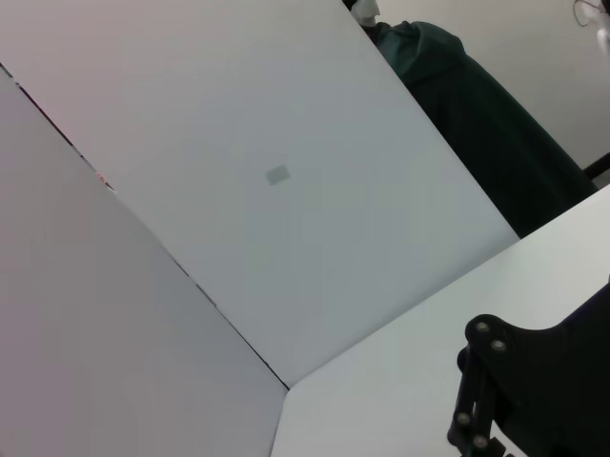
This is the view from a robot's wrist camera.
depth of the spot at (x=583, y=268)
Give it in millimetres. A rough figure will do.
616mm
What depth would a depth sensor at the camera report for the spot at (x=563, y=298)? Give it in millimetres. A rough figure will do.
597mm
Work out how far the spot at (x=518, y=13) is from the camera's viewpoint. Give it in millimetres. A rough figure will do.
2146mm
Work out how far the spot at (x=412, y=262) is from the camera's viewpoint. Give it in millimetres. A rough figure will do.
821mm
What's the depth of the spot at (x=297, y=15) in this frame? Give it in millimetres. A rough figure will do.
731mm
